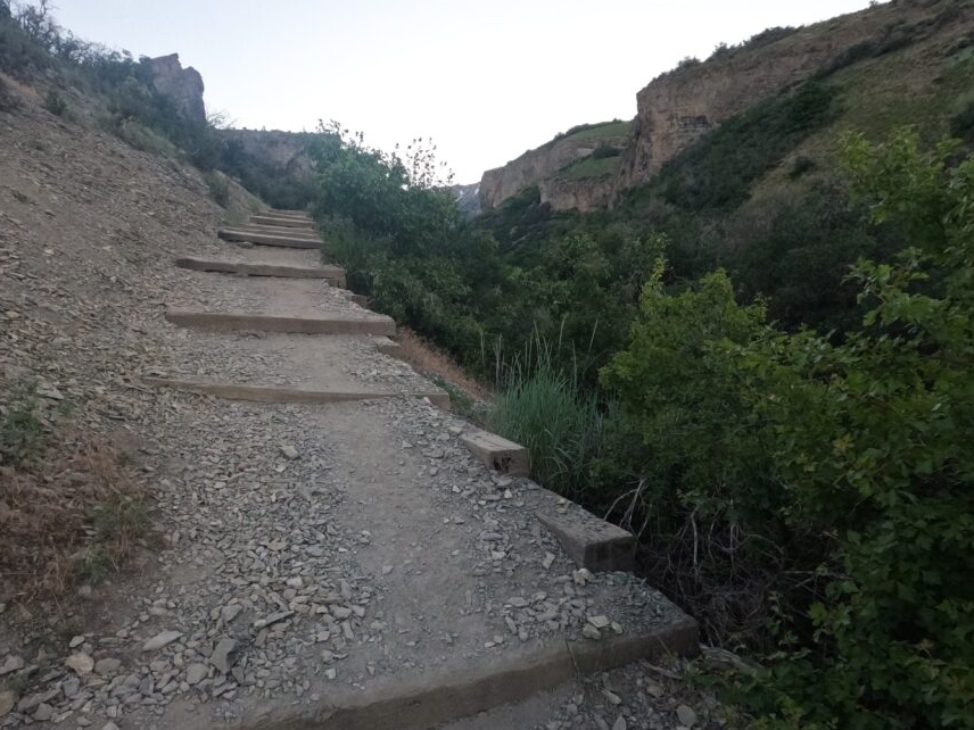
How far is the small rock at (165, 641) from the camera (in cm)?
199.3
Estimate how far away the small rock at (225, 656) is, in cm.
195.3
